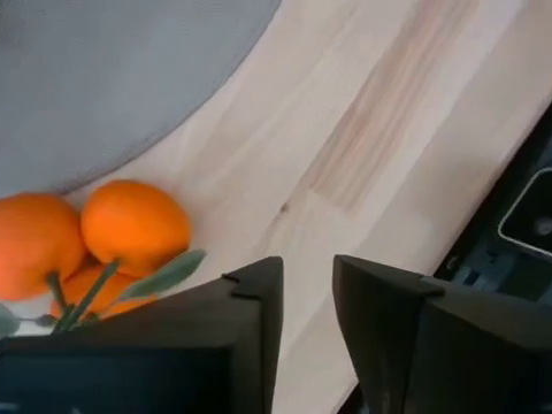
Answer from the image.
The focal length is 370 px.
Along the approach axis only, how far from the fingertips to the small oranges near column 74, row 246?
[A] 12 mm [B] 21 mm [C] 62 mm [D] 36 mm
D
Please say whether the small oranges near column 74, row 246 lies to the right of the robot's hand.
[A] No [B] Yes
A
